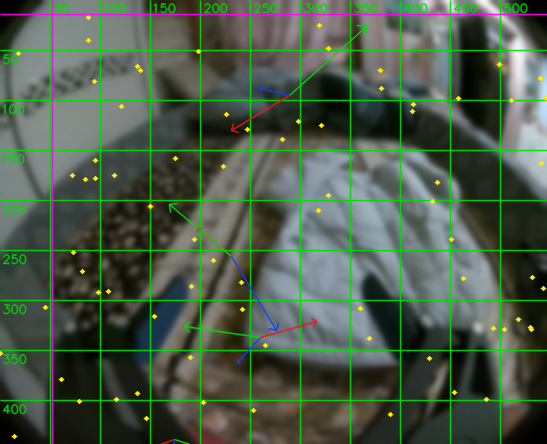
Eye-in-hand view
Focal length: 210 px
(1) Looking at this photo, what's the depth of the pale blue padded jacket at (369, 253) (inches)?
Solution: Approximately 15.4 inches.
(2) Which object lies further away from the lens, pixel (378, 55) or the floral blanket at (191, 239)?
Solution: Pixel (378, 55).
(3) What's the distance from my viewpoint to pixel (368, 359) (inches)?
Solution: Approximately 8.7 inches.
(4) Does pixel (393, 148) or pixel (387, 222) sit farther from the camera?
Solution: Pixel (393, 148).
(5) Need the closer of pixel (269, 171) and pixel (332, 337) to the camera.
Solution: Pixel (332, 337).
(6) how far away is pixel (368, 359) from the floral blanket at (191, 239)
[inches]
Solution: Approximately 20.0 inches.
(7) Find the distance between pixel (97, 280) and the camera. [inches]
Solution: Approximately 17.2 inches.
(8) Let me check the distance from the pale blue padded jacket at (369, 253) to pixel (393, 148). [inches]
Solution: Approximately 30.0 inches.
